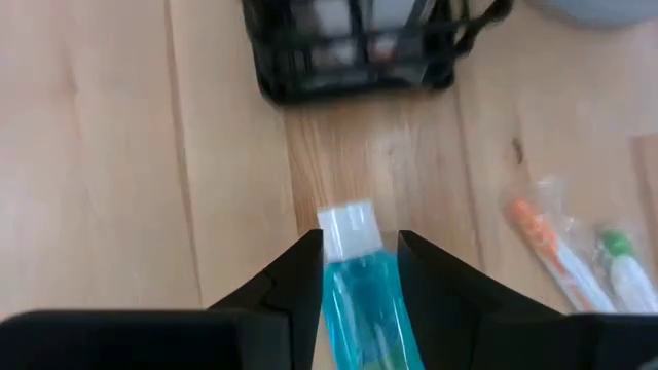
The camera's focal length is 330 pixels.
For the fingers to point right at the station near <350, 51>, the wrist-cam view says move up.
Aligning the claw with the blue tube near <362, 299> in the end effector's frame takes 0.3cm right and 3.5cm down.
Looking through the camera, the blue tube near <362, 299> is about 13.5cm away.
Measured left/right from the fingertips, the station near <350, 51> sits 0.3cm left.
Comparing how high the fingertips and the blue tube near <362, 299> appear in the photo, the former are higher.
